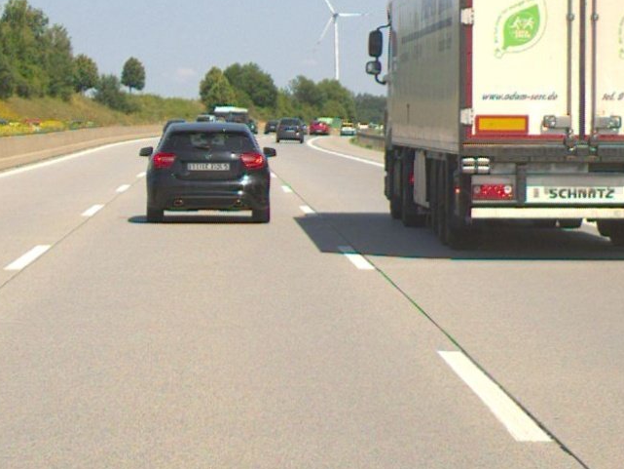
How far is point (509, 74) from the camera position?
34.3 metres

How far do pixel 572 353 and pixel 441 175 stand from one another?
2376 cm

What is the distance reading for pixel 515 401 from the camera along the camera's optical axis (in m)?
17.6

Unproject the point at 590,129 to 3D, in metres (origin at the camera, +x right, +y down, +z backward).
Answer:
(2.86, -1.08, -34.41)

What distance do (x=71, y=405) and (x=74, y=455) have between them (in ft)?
8.07

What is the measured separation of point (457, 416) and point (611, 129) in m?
17.7

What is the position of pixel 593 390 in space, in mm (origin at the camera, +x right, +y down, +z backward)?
(1530, 842, -18186)

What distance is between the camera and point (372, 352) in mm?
20749

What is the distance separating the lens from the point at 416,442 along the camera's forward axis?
50.3 ft

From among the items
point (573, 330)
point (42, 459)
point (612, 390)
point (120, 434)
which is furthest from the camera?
point (573, 330)

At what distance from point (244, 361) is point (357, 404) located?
2.95 m

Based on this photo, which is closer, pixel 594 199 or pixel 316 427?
pixel 316 427

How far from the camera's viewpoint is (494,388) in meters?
18.5

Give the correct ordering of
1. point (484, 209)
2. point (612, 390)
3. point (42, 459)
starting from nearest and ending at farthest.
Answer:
point (42, 459) → point (612, 390) → point (484, 209)

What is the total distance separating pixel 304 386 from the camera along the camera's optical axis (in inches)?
722

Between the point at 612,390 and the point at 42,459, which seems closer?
the point at 42,459

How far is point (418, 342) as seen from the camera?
2183 centimetres

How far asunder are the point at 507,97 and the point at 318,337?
40.6 feet

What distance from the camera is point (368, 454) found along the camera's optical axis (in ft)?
48.4

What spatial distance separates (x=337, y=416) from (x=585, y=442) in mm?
1607

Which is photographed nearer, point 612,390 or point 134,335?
point 612,390

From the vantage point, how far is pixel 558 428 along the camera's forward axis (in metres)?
16.0

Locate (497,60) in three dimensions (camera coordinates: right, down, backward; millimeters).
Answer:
(1897, -1750, -33999)
